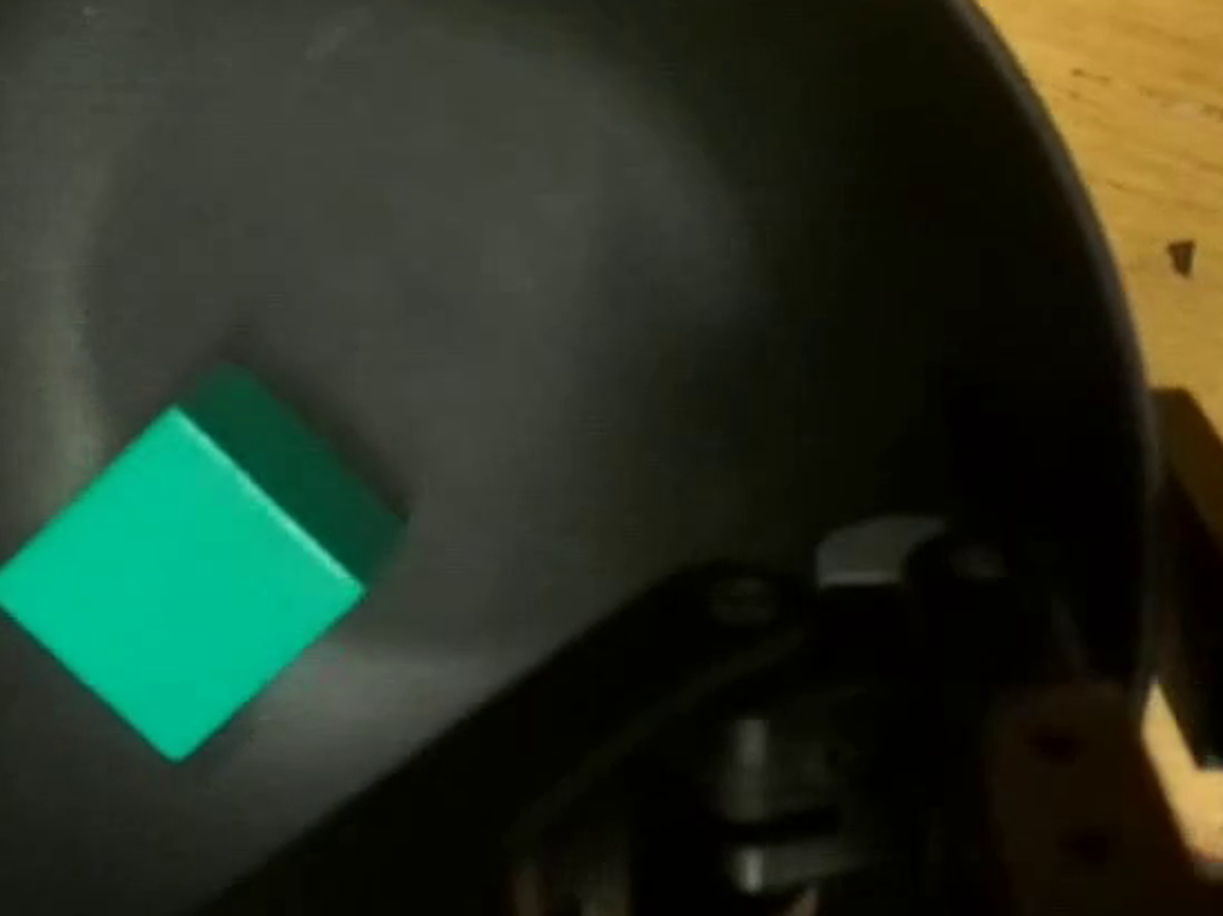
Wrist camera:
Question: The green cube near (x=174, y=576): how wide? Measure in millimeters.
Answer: Around 38mm.

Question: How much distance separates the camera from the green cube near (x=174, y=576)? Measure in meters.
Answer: Around 0.184m.

